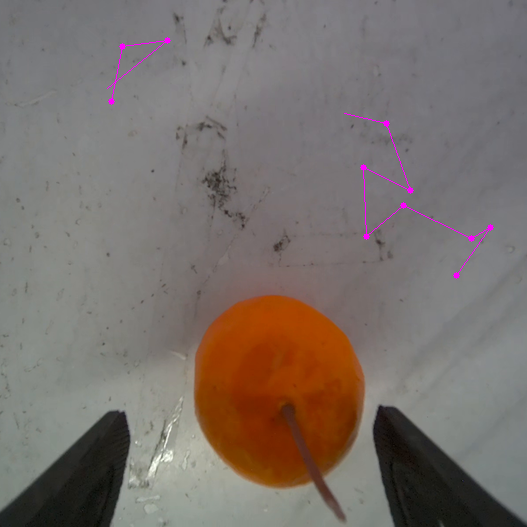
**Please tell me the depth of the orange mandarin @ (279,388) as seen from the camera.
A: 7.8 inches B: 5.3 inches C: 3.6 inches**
C

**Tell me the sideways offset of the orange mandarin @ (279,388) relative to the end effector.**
right 0.4 inches

